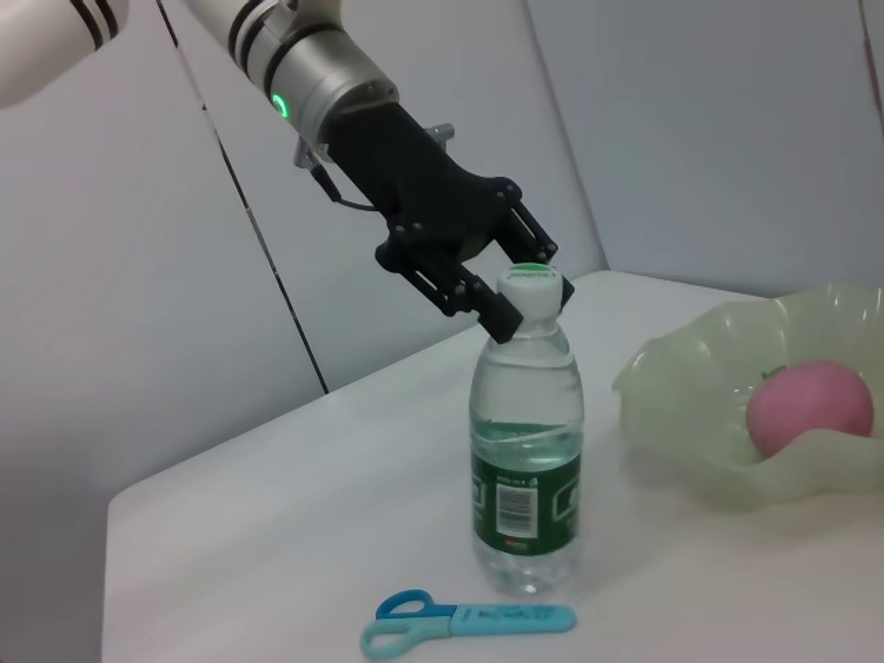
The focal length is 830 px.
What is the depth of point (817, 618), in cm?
38.2
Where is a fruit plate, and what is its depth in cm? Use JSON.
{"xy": [688, 383], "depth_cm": 57.1}
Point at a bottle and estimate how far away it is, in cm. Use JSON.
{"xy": [526, 399], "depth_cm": 41.3}
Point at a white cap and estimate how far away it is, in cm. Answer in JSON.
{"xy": [532, 286], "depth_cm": 40.3}
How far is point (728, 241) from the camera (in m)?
0.77
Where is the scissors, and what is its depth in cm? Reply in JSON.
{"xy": [437, 620], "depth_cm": 46.1}
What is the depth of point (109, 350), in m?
0.84
